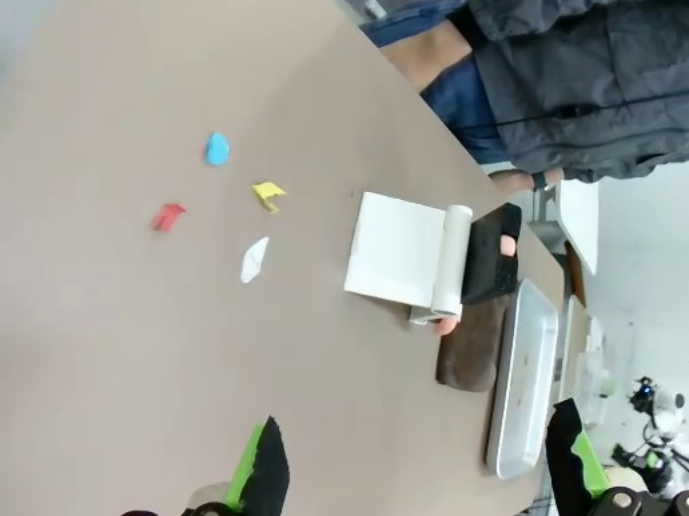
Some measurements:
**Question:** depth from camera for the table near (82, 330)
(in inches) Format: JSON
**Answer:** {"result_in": 10.3}

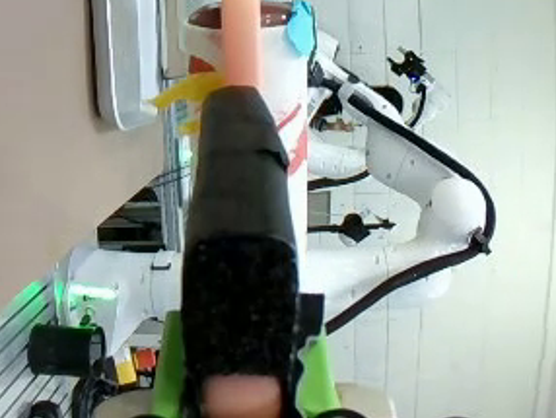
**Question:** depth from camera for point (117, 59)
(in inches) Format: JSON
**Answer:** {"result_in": 38.3}

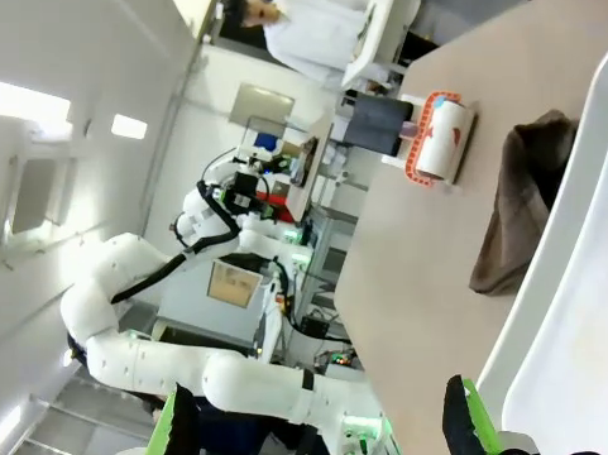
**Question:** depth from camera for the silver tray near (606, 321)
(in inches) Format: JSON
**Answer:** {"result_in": 10.7}

